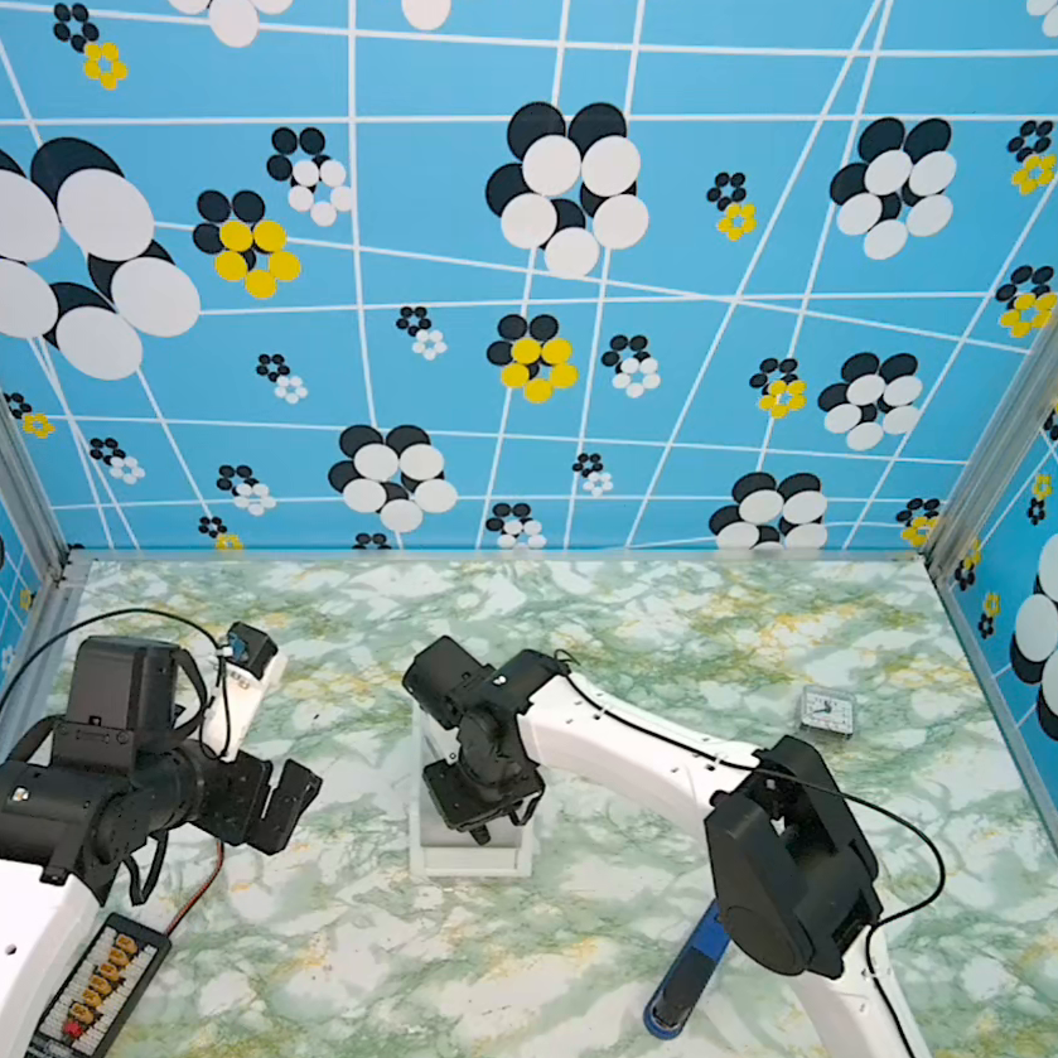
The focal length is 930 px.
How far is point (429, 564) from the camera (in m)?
1.215
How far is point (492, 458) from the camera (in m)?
1.162
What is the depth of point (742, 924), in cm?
59.8
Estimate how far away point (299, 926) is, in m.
0.912
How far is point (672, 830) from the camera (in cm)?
97.4
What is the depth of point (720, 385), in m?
1.078
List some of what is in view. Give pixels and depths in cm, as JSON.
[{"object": "small grey square box", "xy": [830, 709], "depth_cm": 104.1}]
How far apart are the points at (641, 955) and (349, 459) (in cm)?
66.8
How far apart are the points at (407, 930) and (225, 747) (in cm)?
37.0
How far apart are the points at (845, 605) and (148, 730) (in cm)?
91.9
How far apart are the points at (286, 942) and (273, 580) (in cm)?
48.3
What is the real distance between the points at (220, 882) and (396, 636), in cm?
36.5
